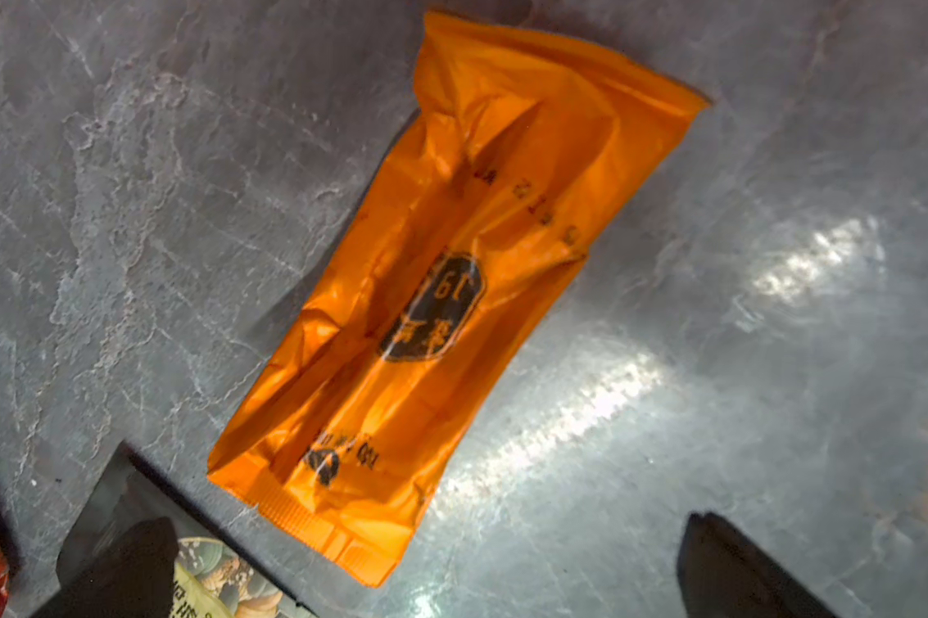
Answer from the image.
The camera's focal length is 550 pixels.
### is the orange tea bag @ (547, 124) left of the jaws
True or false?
False

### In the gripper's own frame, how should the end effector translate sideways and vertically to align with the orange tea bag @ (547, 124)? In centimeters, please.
2.3 to the right, 5.9 up

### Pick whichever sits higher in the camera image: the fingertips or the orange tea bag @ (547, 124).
The orange tea bag @ (547, 124)

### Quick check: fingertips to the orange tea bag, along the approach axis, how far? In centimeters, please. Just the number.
4.2

